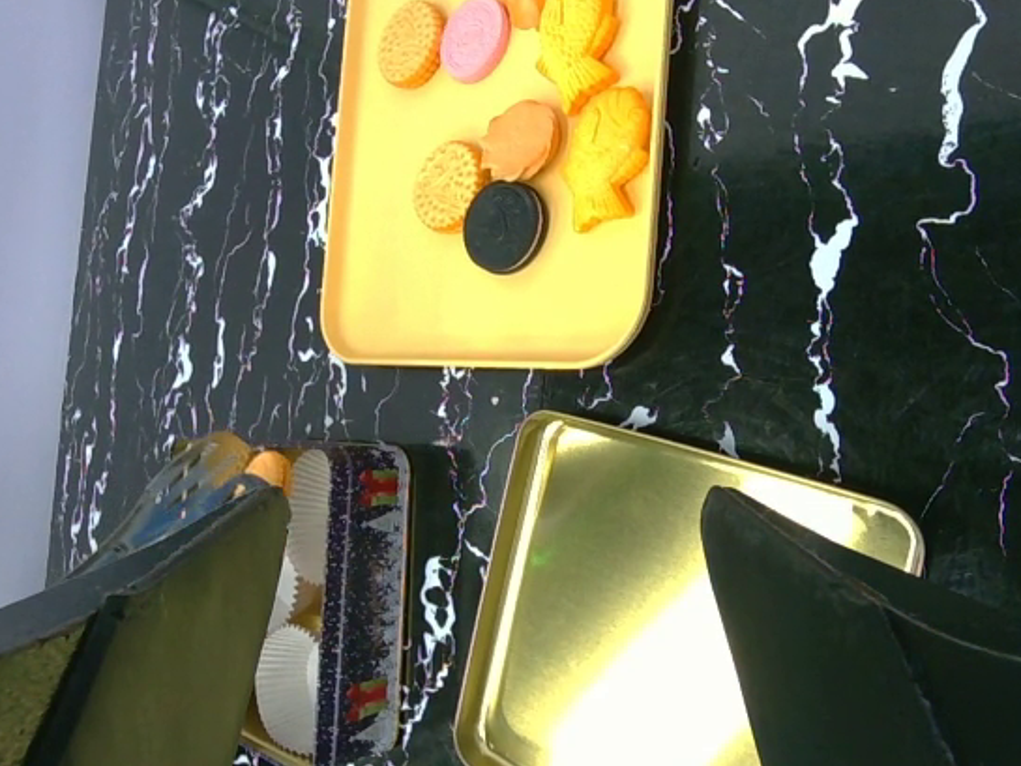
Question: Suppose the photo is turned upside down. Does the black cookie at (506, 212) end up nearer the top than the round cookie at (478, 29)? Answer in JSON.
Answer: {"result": "yes"}

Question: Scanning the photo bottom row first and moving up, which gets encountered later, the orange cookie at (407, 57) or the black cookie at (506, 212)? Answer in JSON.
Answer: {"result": "the orange cookie"}

